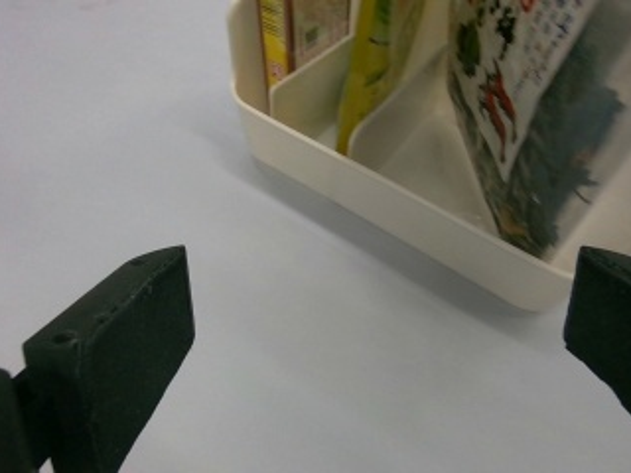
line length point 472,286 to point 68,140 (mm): 274
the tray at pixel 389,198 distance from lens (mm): 218
